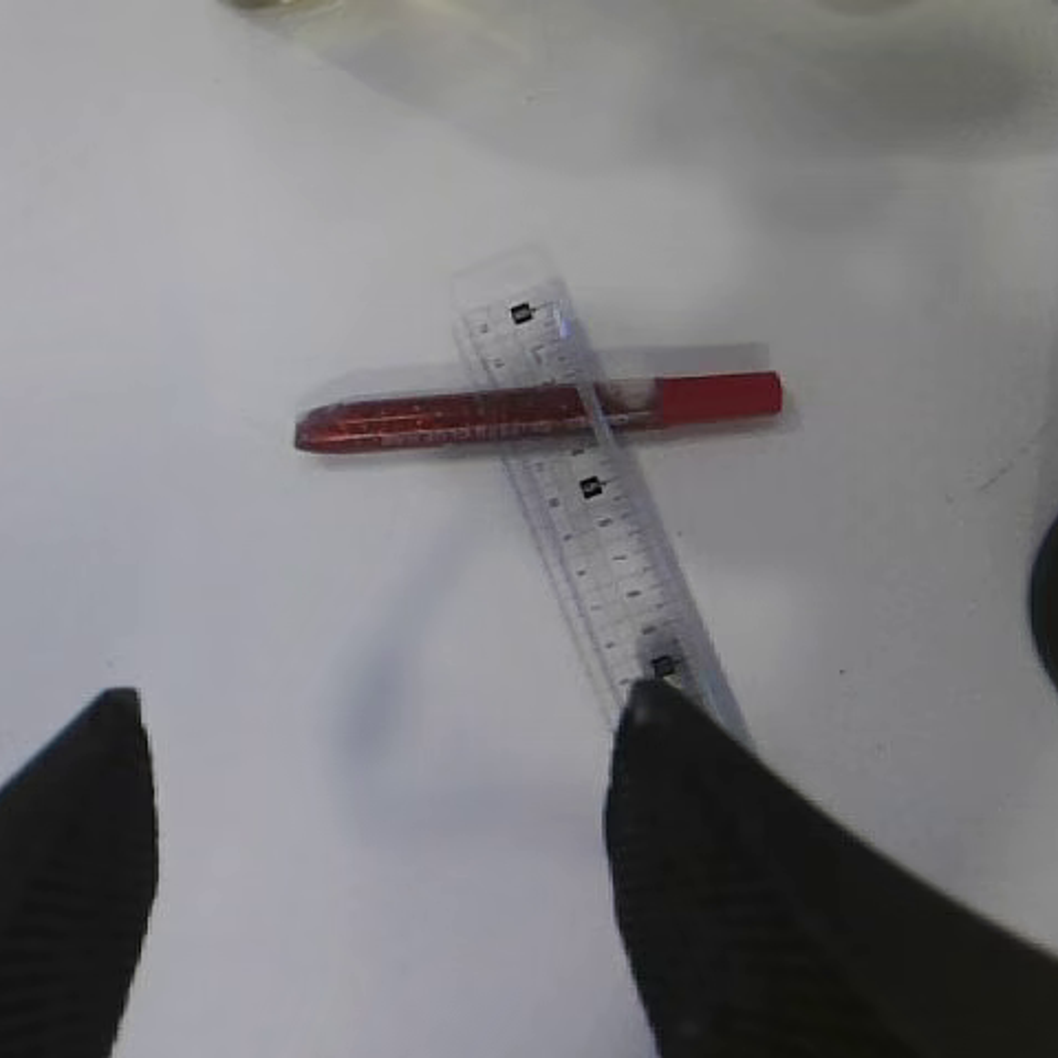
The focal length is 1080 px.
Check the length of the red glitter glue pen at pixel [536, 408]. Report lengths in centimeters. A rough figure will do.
about 13 cm
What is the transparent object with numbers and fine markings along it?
It is a clear plastic ruler.
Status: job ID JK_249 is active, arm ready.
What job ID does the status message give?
The job ID is JK_249.
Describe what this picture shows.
A clear ruler lies across a red glittery pen on a white surface, with two dark gripper fingers at the bottom of the view.
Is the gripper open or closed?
It is open.
